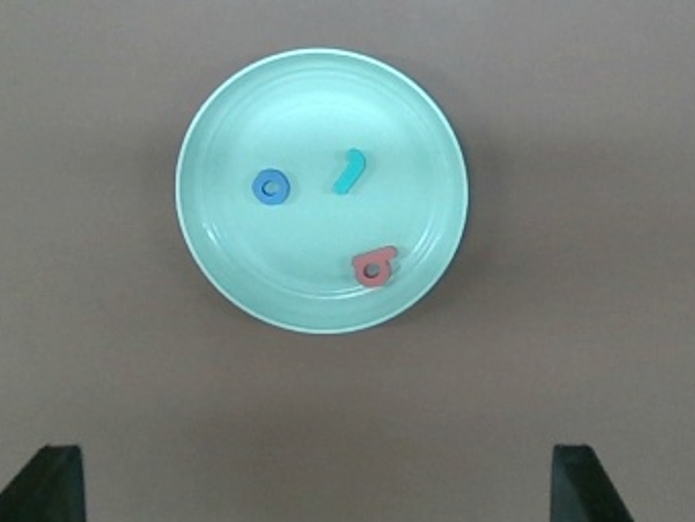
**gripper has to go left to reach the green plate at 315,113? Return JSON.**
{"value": true}

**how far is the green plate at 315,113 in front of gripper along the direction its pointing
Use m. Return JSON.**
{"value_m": 0.390}

